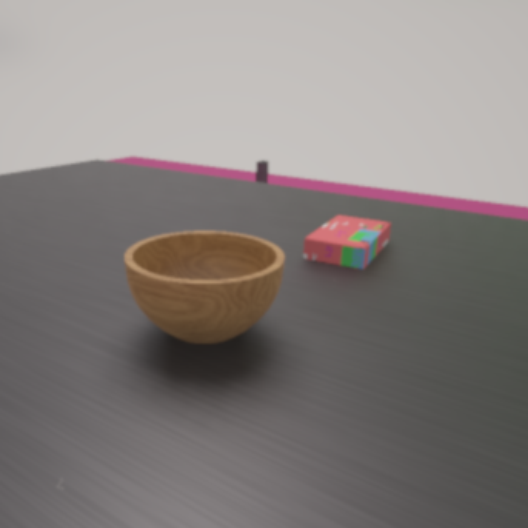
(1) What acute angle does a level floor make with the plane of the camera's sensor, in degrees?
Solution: roughly 70 deg
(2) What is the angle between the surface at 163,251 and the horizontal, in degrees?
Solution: roughly 85 deg
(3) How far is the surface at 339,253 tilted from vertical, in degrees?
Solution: roughly 1 deg
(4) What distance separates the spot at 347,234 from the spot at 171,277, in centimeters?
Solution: roughly 19.7 cm
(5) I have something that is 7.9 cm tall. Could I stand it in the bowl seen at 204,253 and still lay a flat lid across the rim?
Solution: no
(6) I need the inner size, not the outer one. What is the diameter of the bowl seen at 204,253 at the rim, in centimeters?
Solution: roughly 7.4 cm
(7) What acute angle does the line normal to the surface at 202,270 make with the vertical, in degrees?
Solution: roughly 66 deg
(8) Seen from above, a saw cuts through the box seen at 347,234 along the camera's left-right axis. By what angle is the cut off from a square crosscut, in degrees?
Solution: roughly 25 deg
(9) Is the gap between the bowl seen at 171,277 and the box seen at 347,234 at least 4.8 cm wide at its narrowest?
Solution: yes
